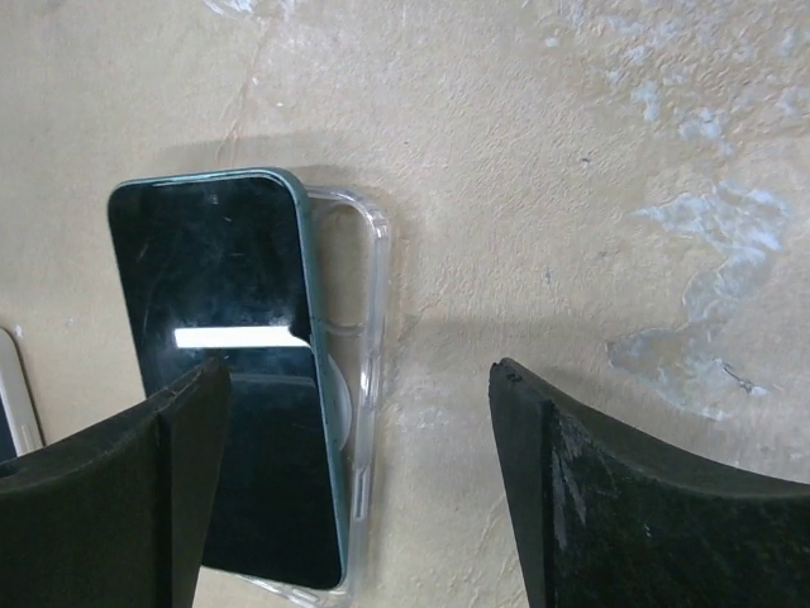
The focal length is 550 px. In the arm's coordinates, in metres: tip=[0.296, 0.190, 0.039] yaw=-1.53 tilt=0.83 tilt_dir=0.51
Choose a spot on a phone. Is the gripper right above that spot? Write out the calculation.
Phone: at (211, 233)
Spot straight below the gripper: (401, 346)
Gap right in the picture ~ -0.052 m
Gap up in the picture ~ 0.035 m
Picture right, in the arm's axes = (cos(yaw), sin(yaw)) = (cos(-1.53), sin(-1.53)) = (0.041, -0.999)
Picture up, in the arm's axes = (-sin(yaw), cos(yaw)) = (0.999, 0.041)
Move = gap right * picture right + gap up * picture up = -0.052 * (0.041, -0.999) + 0.035 * (0.999, 0.041) = (0.033, 0.053) m
Target = tip + move = (0.296, 0.190) + (0.033, 0.053) = (0.329, 0.243) m
Distance to move = sqrt(0.033**2 + 0.053**2) = 0.062 m
Lined up (within 0.02 m)? 0.062 >= 0.02, so no
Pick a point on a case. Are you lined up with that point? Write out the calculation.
Case: at (349, 221)
Spot straight below the gripper: (401, 346)
Gap right in the picture ~ -0.017 m
Gap up in the picture ~ 0.039 m
Picture right, in the arm's axes = (cos(yaw), sin(yaw)) = (cos(-1.53), sin(-1.53)) = (0.041, -0.999)
Picture up, in the arm's axes = (-sin(yaw), cos(yaw)) = (0.999, 0.041)
Move = gap right * picture right + gap up * picture up = -0.017 * (0.041, -0.999) + 0.039 * (0.999, 0.041) = (0.038, 0.019) m
Target = tip + move = (0.296, 0.190) + (0.038, 0.019) = (0.334, 0.209) m
Distance to move = sqrt(0.038**2 + 0.019**2) = 0.042 m
Lined up (within 0.02 m)? 0.042 >= 0.02, so no
